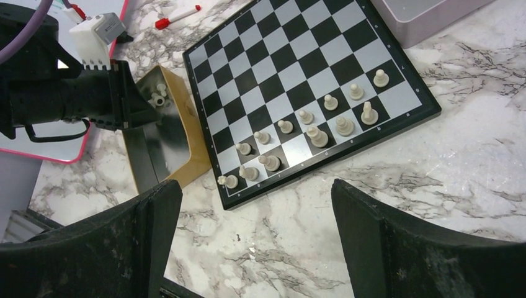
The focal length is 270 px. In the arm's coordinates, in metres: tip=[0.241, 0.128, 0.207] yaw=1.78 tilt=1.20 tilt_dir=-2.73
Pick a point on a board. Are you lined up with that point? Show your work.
Board: pixel (285, 55)
Where the gripper would land if lowered vertically: (336, 206)
Error right in the picture ≈ -0.047 m
Error up in the picture ≈ 0.200 m
Picture right, in the arm's axes = (cos(yaw), sin(yaw)) = (cos(1.78), sin(1.78)) = (-0.208, 0.978)
Picture up, in the arm's axes = (-sin(yaw), cos(yaw)) = (-0.978, -0.208)
Move = error right * picture right + error up * picture up = -0.047 * (-0.208, 0.978) + 0.200 * (-0.978, -0.208) = (-0.186, -0.088) m
Goal = tip + move = (0.241, 0.128) + (-0.186, -0.088) = (0.055, 0.040) m
Distance to move = sqrt((-0.186)^2 + (-0.088)^2) = 0.206 m
Lined up (within 0.02 m)? 0.206 >= 0.02, so no
